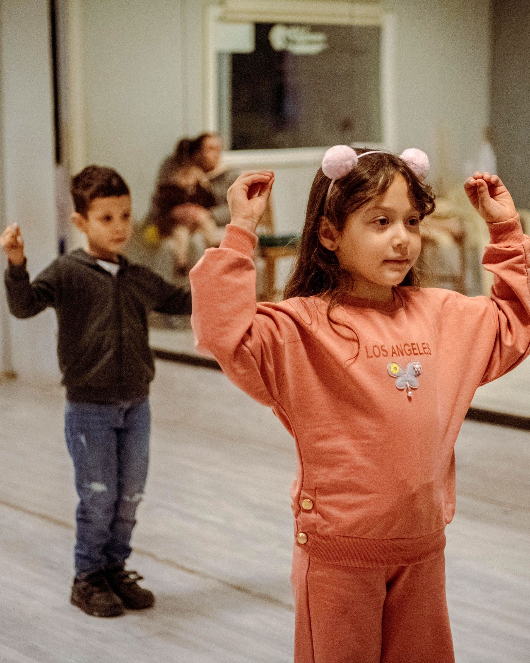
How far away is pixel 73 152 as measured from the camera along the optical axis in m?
5.53

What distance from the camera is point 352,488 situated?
1510 mm

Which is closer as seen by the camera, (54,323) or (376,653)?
(376,653)

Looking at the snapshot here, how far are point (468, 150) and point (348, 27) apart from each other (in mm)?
1112

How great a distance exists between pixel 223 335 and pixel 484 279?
3.41 meters

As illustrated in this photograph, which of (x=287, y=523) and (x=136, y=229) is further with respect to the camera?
(x=136, y=229)

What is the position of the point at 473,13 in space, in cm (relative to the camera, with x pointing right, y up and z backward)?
(101, 155, -443)

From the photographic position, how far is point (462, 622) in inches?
96.9

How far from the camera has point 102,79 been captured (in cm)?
579

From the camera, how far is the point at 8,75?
5121 millimetres

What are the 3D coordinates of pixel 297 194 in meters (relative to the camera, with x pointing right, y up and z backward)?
(0.20, 0.83, -5.47)

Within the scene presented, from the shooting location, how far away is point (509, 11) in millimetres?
4266

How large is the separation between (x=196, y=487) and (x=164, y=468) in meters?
0.29

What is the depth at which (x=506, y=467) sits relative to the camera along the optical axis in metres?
3.72

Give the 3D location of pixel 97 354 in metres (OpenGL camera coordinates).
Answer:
(-0.46, -0.06, -2.50)

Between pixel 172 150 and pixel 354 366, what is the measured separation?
496 centimetres

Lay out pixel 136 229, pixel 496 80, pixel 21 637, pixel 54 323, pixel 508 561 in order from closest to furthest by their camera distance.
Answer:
pixel 21 637 < pixel 508 561 < pixel 496 80 < pixel 54 323 < pixel 136 229

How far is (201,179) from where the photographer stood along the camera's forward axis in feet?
20.4

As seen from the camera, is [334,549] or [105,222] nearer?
[334,549]

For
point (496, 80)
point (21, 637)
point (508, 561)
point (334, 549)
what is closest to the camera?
point (334, 549)

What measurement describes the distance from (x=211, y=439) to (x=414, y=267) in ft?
8.60

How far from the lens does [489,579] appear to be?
2723mm

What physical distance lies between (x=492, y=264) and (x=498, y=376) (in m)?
0.21
